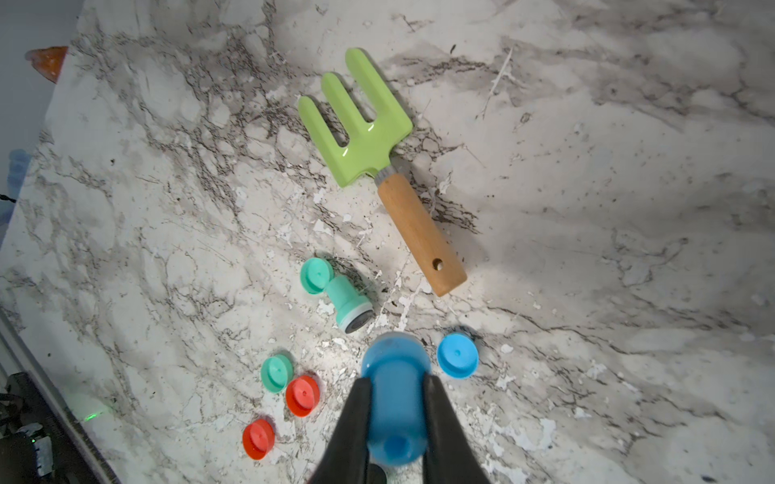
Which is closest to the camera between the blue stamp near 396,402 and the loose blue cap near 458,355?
the blue stamp

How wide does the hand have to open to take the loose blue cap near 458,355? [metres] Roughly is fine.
0.03 metres

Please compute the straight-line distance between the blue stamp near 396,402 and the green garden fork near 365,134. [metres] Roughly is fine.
0.17 metres

